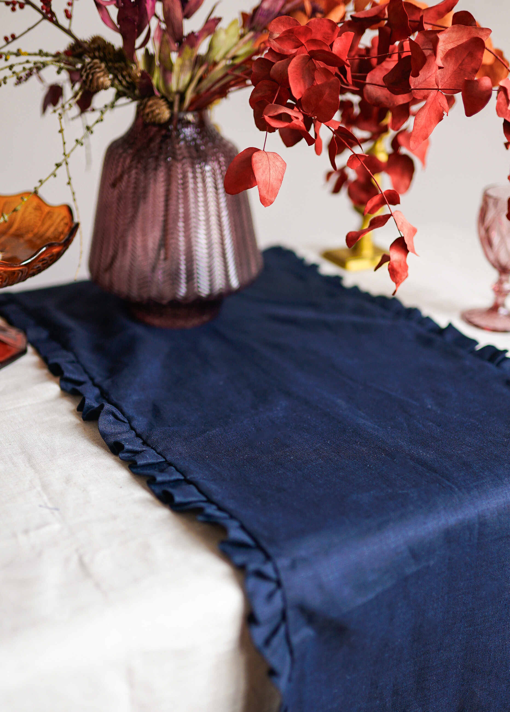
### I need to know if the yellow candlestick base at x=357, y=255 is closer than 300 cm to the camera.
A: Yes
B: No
A

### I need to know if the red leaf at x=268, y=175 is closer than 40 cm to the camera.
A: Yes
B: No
B

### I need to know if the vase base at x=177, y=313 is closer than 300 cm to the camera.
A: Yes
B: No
A

